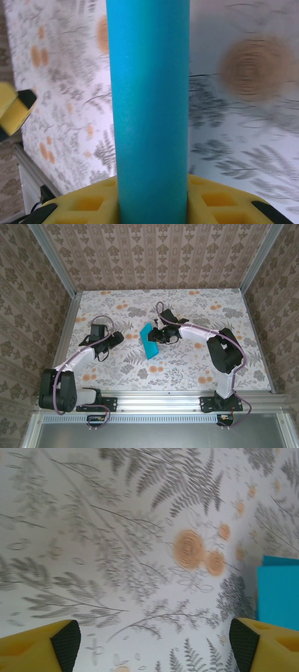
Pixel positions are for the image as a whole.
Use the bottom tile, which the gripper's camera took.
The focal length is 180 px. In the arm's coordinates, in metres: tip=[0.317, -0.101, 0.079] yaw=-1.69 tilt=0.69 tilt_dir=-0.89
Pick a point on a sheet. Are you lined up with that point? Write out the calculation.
Sheet: at (278, 593)
Spot straight below the gripper: (114, 604)
Gap right in the image ≈ 0.157 m
Gap up in the image ≈ 0.000 m
Image right, in the arm's axes = (cos(yaw), sin(yaw)) = (cos(-1.69), sin(-1.69)) = (-0.119, -0.993)
Image up, in the arm's axes = (-sin(yaw), cos(yaw)) = (0.993, -0.119)
Move = gap right × image right + gap up × image up = 0.157 × (-0.119, -0.993) + 0.000 × (0.993, -0.119) = (-0.019, -0.156) m
New position = tip + move = (0.317, -0.101) + (-0.019, -0.156) = (0.298, -0.257) m
Length of the move = √((-0.019)² + (-0.156)²) = 0.157 m
Lined up (within 0.02 m)? 0.157 ≥ 0.02, so no
